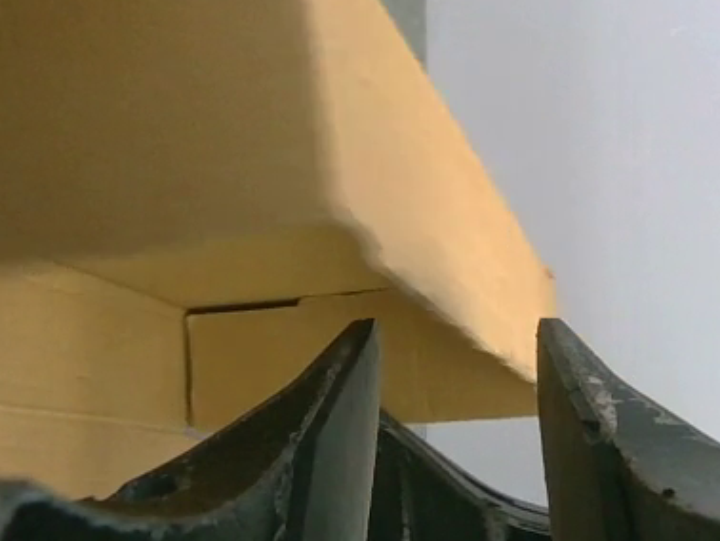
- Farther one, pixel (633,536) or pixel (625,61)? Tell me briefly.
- Pixel (625,61), I'd say.
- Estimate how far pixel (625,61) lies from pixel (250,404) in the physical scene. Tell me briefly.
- Around 55.1 cm, point to point.
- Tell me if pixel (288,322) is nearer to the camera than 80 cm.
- Yes
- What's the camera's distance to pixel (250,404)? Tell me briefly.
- 36.9 cm.
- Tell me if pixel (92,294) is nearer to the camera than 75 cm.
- Yes
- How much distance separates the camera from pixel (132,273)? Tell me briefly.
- Roughly 32.6 cm from the viewpoint.
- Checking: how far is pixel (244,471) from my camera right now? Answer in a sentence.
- That's 8.2 cm.
